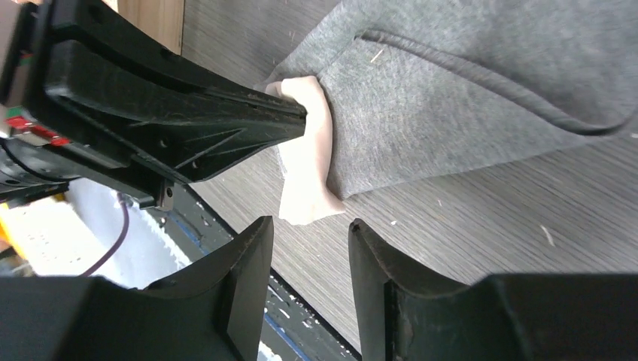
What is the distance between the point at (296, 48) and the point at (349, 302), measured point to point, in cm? roughly 18.3 cm
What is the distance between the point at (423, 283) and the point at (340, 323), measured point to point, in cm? roughly 21.3 cm
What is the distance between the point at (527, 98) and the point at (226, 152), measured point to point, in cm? roughly 15.7 cm
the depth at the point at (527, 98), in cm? The point at (527, 98) sits about 12.0 cm away.
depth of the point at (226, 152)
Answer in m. The depth is 0.201 m.
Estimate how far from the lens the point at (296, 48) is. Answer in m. I'd say 0.190 m.
